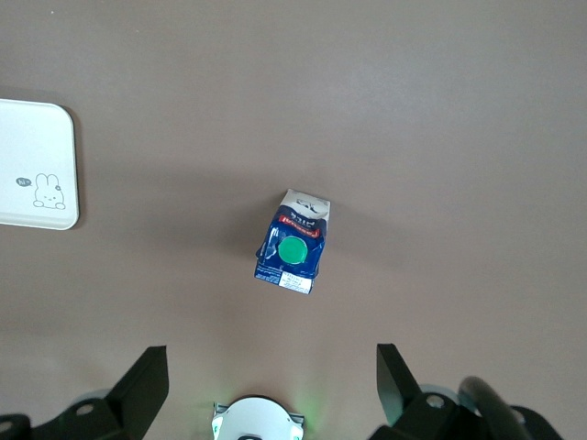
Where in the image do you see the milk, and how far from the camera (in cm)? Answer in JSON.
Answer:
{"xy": [293, 251], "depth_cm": 41.8}

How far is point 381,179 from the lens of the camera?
0.594 m

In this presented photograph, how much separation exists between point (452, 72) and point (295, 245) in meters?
0.375

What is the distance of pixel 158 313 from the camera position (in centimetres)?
69.0

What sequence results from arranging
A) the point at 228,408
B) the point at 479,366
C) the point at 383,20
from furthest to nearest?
the point at 228,408 → the point at 479,366 → the point at 383,20

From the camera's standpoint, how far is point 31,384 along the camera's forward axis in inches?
29.86

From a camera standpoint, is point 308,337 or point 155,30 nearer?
point 155,30

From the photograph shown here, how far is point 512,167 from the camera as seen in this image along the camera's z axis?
1.883 ft

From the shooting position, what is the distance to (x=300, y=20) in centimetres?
53.9

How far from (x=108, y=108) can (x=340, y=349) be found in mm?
601

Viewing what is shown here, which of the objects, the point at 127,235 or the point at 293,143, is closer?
the point at 293,143

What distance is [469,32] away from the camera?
527 millimetres

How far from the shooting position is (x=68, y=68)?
0.581m

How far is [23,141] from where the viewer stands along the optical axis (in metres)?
0.611

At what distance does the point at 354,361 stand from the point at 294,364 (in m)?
0.117

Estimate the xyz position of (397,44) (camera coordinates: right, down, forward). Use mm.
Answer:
(156, -271, 539)

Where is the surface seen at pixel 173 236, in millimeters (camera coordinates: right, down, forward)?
(-222, 28, 646)

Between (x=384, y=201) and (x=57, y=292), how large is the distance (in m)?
0.653
